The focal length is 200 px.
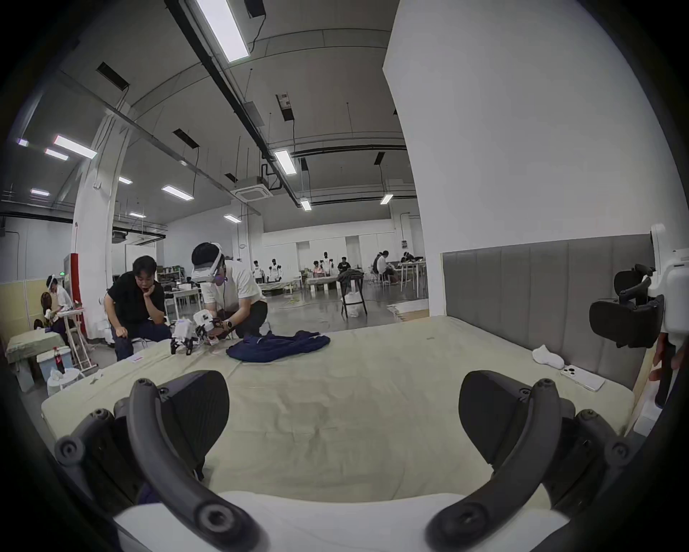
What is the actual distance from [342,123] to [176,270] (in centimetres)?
932.6

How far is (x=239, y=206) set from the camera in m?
7.909

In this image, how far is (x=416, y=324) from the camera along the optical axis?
3.501ft

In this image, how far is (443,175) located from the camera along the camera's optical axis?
1127mm

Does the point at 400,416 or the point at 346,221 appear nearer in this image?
the point at 400,416

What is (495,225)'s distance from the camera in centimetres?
73.7

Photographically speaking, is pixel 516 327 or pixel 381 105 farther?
pixel 381 105

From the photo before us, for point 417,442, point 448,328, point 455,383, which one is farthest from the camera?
point 448,328

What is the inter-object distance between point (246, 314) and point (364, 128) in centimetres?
648.9

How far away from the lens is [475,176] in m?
0.813

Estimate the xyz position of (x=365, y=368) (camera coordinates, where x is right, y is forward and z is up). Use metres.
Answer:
(0.074, 0.663, -0.320)

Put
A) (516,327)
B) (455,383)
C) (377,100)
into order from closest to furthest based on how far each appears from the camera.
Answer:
1. (455,383)
2. (516,327)
3. (377,100)

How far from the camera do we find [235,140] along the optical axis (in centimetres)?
483.5

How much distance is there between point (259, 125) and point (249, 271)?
18.467 feet

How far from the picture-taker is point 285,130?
5.005m

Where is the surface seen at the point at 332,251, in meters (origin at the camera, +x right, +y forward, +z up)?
(-0.465, 7.975, 0.982)

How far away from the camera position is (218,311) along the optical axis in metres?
1.291

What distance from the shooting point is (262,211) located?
787.7 centimetres

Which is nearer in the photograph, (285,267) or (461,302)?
(461,302)

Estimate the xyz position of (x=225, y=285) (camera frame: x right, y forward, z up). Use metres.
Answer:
(-0.809, 1.237, -0.062)

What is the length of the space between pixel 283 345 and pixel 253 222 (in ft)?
26.989

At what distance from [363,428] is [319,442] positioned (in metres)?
0.103

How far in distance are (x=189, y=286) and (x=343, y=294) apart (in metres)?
4.165
